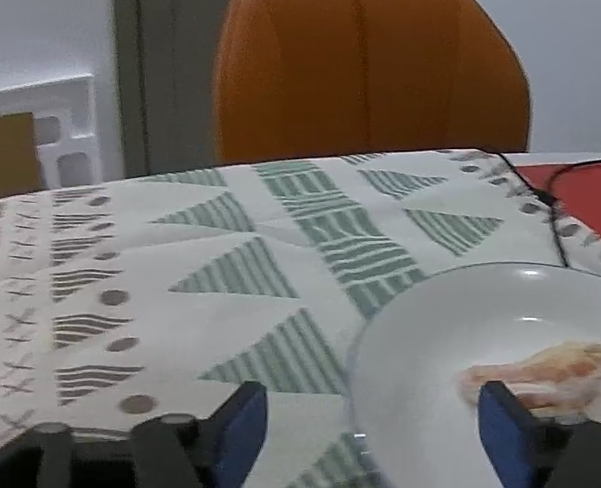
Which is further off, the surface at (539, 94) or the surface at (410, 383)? surface at (539, 94)
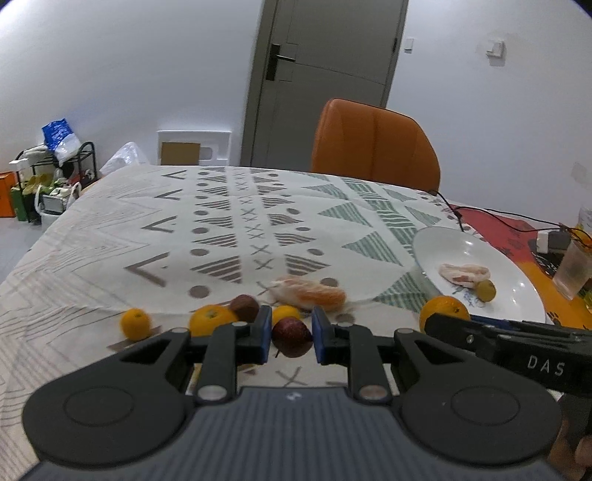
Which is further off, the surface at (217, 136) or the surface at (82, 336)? surface at (217, 136)
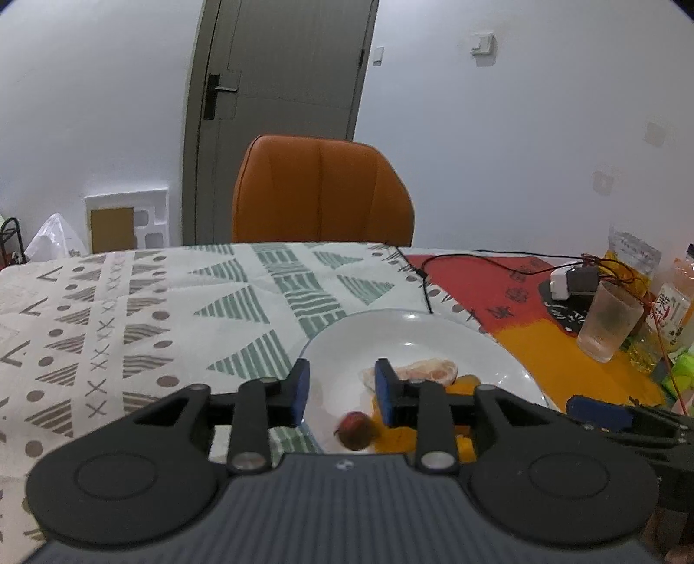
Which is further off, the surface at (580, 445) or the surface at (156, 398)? surface at (156, 398)
